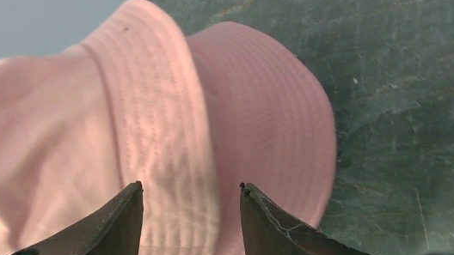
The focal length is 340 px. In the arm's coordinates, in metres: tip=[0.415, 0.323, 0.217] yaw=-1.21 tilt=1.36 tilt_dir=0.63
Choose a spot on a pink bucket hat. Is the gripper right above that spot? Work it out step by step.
Pink bucket hat: pixel (70, 133)
Where the gripper would land: (380, 229)
Error right in the picture: about -0.041 m
Error up in the picture: about 0.032 m
Picture right, in the arm's axes = (cos(yaw), sin(yaw)) = (cos(-1.21), sin(-1.21)) = (0.353, -0.936)
Picture up, in the arm's axes = (-sin(yaw), cos(yaw)) = (0.936, 0.353)
Move = error right * picture right + error up * picture up = -0.041 * (0.353, -0.936) + 0.032 * (0.936, 0.353) = (0.015, 0.050) m
New position = tip + move = (0.415, 0.323) + (0.015, 0.050) = (0.430, 0.373) m
Length of the move = sqrt(0.015^2 + 0.050^2) = 0.052 m
Lined up (within 0.02 m)? 0.052 >= 0.02, so no
